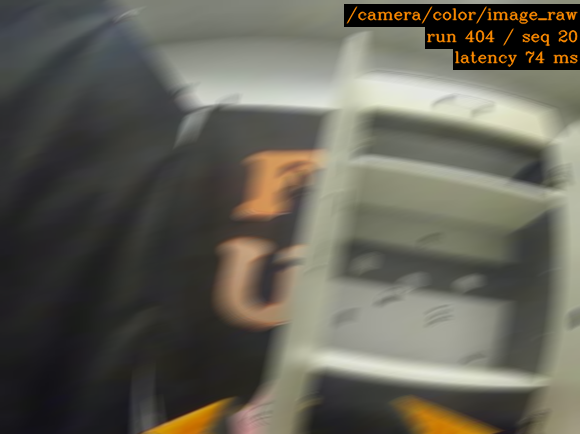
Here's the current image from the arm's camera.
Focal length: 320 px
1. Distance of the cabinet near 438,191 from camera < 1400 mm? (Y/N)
Y
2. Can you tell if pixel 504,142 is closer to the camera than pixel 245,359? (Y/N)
Y
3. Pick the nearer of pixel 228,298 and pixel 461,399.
Pixel 461,399
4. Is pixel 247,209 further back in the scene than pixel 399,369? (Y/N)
Y
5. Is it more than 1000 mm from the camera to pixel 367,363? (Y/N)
N
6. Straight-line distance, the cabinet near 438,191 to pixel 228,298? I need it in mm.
726 mm
